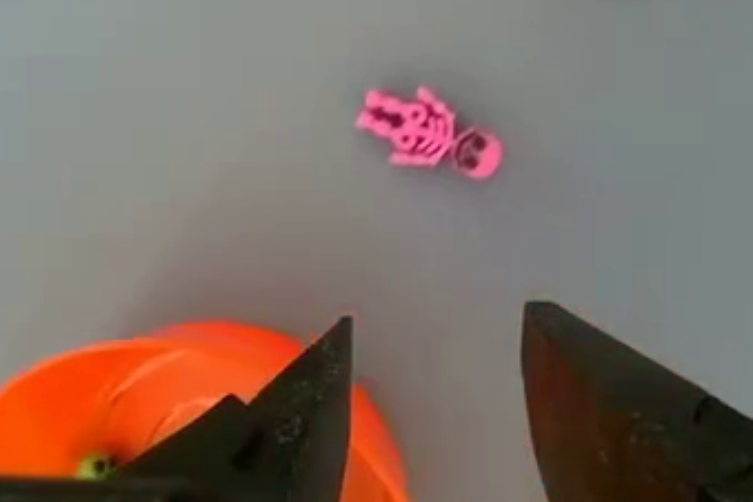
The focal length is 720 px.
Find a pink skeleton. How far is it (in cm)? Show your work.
Pixel: (429, 134)
Opposite edges: (358, 117), (501, 142)
Size in pixels = √((501 - 358)² + (142 - 117)²) = 145 px
True size ≈ 3.4 cm
Distance from the camera = focal length × true size / size in pixels = 720 × 3.4 / 145 = 16.9 cm
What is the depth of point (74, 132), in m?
0.193
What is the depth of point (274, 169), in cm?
18.8
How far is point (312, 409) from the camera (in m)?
0.073
